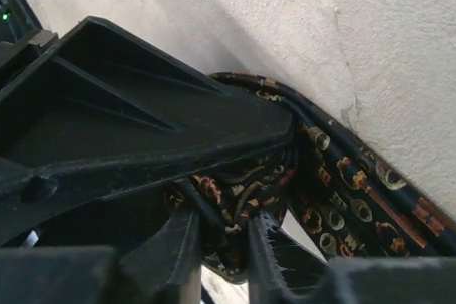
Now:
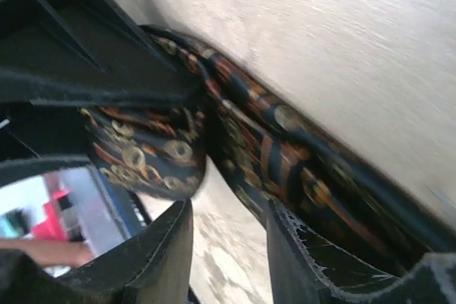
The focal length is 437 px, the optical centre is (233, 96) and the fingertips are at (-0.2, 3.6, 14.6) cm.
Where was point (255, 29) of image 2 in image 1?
[366, 77]
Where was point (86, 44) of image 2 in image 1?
[146, 106]
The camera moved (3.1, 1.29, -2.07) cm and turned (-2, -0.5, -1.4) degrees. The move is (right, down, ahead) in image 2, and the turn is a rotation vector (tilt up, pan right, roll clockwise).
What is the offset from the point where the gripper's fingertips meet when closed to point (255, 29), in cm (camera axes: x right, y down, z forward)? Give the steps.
In image 1: (366, 77)
Lens distortion: small
Corrected for the turn = (366, 77) rotated by (2, 0.5, 1.4) degrees = (371, 65)
Parallax in x = 371 - 255 = 116 px
Pixels from centre = 371 - 233 = 138 px
Depth = (focal length * move right - pixels from centre * move ahead) / parallax = (437 * 3.1 - 138 * (-2.07)) / 116 = (1354.7 - (-285.66)) / 116 = 1640.36 / 116 = 14.1 cm
Right of the camera = (x - centre x) * depth / focal length = (255 - 233) * 14.1 / 437 = 0.7 cm
Down from the camera = (y - centre y) * depth / focal length = (29 - 96) * 14.1 / 437 = -2.2 cm
Offset = (right, down, depth) - fingertips = (0.7, -2.2, 14.1) - (-0.2, 3.6, 14.6) = (0.9, -5.8, -0.5) cm
Is that point where the fingertips would close? no
